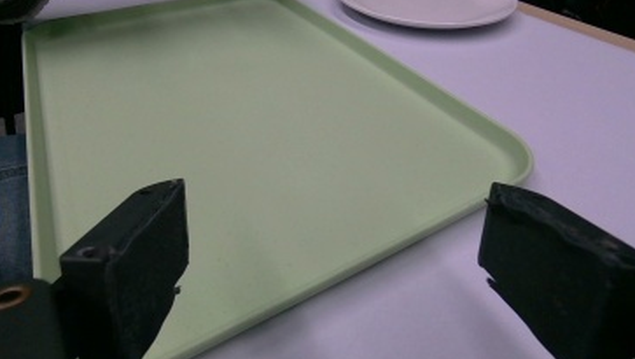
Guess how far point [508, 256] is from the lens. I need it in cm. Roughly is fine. The estimated depth of point [508, 256] from the camera is 9 cm.
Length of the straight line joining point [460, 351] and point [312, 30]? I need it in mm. The 3D distance between point [460, 351] and point [312, 30] comes to 313 mm.
